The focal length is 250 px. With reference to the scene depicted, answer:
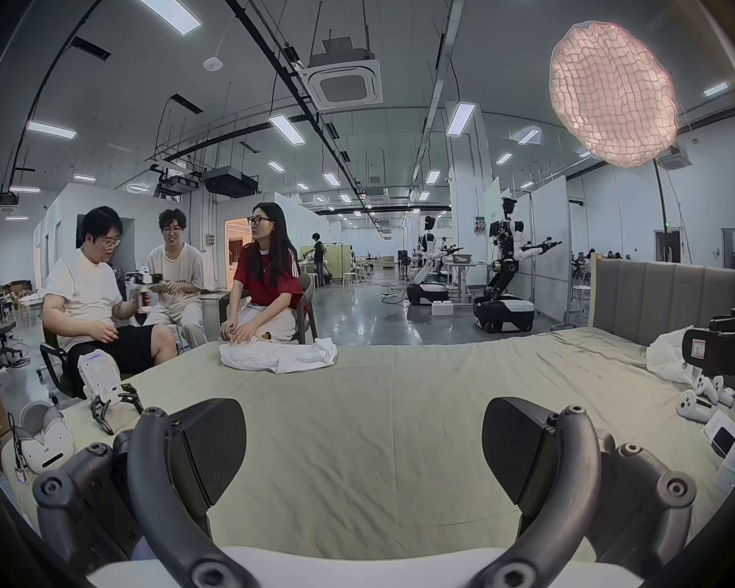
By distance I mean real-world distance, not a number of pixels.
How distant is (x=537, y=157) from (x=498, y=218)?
4.927 metres

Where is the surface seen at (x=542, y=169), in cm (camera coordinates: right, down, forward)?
(575.3, -397.5, 598.4)

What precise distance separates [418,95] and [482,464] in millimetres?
6662

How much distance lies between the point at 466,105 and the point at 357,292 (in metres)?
4.536

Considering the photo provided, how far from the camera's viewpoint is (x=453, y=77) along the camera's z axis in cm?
369.1

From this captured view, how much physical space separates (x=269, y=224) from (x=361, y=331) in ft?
6.462

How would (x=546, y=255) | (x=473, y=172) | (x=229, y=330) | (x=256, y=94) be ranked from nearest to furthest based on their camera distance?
(x=229, y=330)
(x=546, y=255)
(x=256, y=94)
(x=473, y=172)

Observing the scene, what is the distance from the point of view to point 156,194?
496.1 cm

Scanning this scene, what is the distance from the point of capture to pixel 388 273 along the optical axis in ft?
23.011

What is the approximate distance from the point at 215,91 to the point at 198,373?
6.208 meters

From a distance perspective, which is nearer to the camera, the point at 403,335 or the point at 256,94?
the point at 403,335

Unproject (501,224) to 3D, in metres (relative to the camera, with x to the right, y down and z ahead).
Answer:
(1.487, -0.753, 2.394)

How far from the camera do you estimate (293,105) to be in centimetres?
408.9

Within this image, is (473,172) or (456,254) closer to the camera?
(456,254)

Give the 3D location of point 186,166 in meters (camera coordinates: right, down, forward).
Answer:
(-5.262, -3.658, 5.168)

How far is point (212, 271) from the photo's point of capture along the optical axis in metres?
6.554

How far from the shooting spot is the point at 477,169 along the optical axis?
523.0cm

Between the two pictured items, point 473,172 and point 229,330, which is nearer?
point 229,330

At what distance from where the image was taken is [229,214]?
21.363 ft

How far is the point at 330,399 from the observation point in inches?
23.85

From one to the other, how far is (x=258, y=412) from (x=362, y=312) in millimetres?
3412

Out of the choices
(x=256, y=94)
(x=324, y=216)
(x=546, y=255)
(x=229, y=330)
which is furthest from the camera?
(x=324, y=216)

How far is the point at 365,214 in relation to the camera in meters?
7.315
